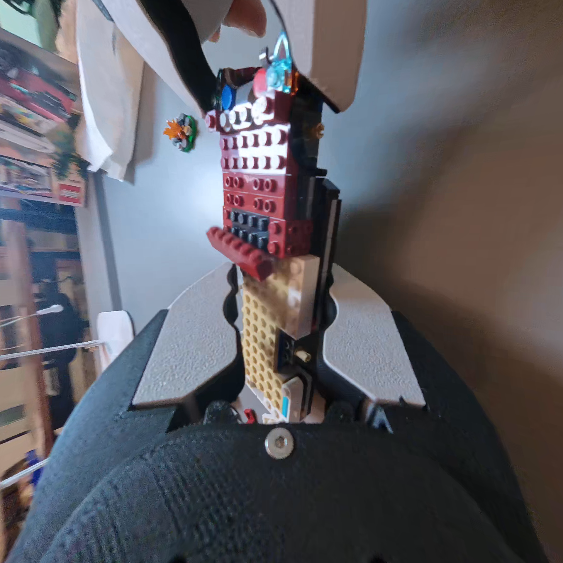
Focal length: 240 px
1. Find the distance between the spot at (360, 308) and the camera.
94 millimetres
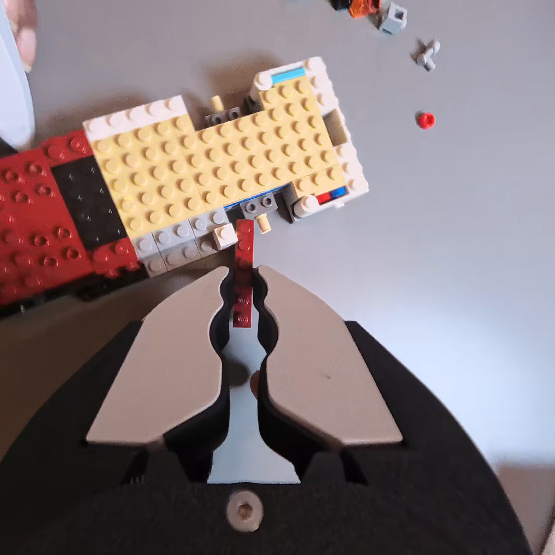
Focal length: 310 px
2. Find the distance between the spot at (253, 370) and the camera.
151 millimetres
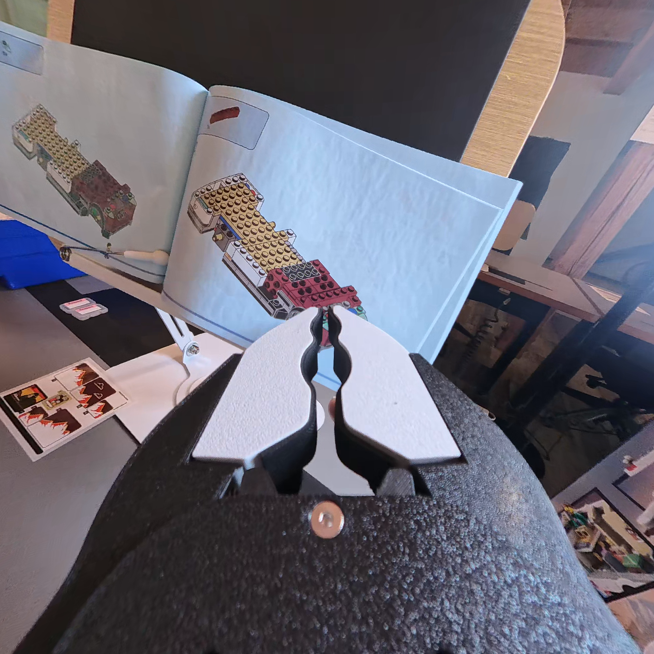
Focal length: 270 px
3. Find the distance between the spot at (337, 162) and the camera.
145 millimetres
